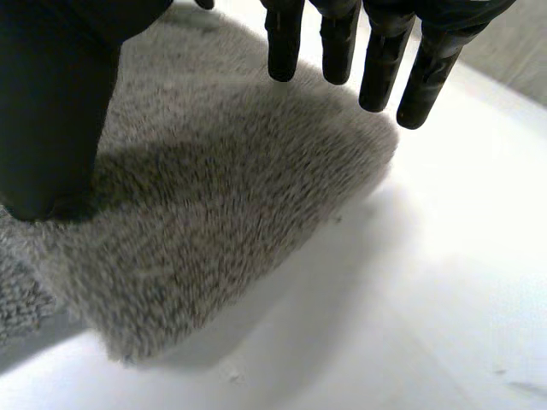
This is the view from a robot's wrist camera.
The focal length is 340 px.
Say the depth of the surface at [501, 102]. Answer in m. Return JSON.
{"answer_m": 0.447}
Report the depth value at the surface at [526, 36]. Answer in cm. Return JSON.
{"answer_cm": 51.5}
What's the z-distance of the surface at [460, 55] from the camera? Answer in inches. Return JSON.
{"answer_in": 23.4}
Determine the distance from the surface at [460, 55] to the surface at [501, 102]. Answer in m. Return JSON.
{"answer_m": 0.196}
